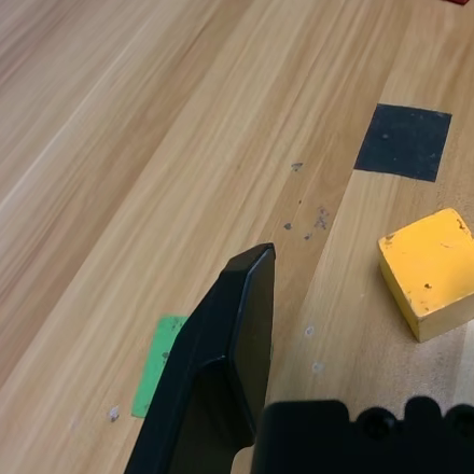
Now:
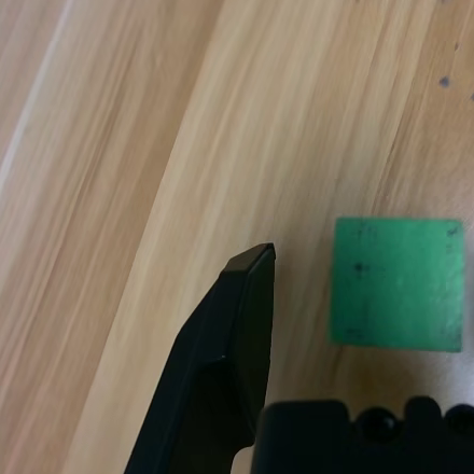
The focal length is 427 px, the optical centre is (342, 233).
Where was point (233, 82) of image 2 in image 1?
[136, 219]
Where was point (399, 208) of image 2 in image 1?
hidden
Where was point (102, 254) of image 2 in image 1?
out of view
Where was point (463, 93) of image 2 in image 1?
[300, 234]
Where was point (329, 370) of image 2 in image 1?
hidden
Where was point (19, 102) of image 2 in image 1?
out of view
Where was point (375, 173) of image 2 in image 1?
hidden
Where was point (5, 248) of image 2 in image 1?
out of view
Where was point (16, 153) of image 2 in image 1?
out of view
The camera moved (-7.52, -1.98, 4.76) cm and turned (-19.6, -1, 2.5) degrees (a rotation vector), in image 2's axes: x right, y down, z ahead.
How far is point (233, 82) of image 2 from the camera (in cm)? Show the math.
Same point in image 1: (136, 219)
Lens distortion: small
Without the rotation = (136, 219) rotated by (19.6, 1, -2.5) degrees = (127, 76)
Disparity in x = 127 − 233 = -106 px
Pixels from centre = 127 − 342 = -215 px
Depth = (focal length × move right − pixels from centre × move ahead) ÷ disparity = (427 × (-7.52) − (-215) × 4.76) ÷ (-106) = (-3211.04 − (-1023.4)) ÷ (-106) = -2187.64 ÷ (-106) = 20.6 cm
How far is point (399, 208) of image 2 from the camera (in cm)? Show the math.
Same point in image 1: hidden, so can't triangulate
Estimated depth ≈ 18.2 cm
